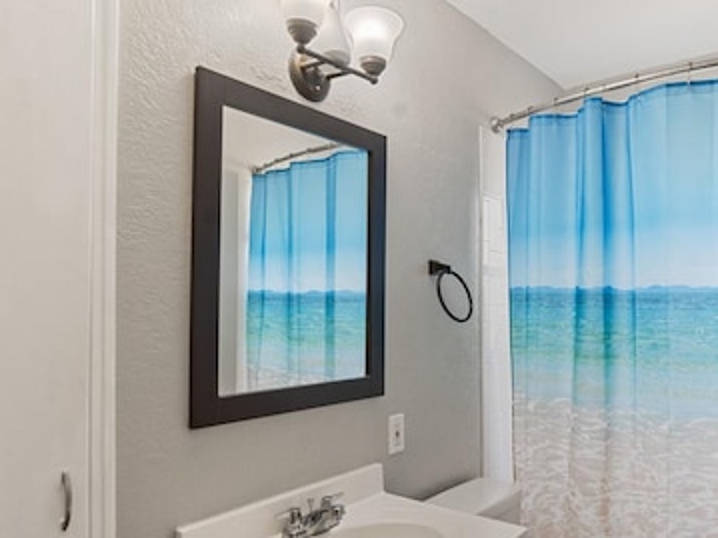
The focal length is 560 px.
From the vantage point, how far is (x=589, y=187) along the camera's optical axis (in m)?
1.80

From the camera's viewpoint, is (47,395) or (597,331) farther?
(597,331)

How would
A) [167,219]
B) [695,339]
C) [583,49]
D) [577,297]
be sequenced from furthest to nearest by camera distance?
[583,49] > [577,297] > [695,339] > [167,219]

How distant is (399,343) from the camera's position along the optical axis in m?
1.66

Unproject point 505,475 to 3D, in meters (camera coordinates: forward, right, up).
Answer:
(1.88, 0.53, -0.75)

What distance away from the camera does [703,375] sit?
1464 millimetres

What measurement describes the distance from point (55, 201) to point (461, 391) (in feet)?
4.11

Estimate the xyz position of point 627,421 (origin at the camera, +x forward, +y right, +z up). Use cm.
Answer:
(162, 86, -48)

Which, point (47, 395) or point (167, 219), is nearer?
point (47, 395)

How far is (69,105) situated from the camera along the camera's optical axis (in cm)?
112

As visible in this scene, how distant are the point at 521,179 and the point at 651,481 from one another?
1128 mm

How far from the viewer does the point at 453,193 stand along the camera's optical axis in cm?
190

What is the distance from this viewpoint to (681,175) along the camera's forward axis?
1591 millimetres

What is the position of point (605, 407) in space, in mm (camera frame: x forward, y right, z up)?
(1672, 807, -449)

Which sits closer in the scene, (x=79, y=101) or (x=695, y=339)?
(x=79, y=101)

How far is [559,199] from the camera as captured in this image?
1.89 meters

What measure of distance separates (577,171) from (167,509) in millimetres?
1546

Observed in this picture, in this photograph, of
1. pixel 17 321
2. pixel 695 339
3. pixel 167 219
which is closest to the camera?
pixel 17 321

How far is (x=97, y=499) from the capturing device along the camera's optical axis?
1.06 metres

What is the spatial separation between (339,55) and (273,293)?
0.59 meters

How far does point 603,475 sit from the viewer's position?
1.65 m

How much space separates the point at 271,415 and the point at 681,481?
1.21 metres

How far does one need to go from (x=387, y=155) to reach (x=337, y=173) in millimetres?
203
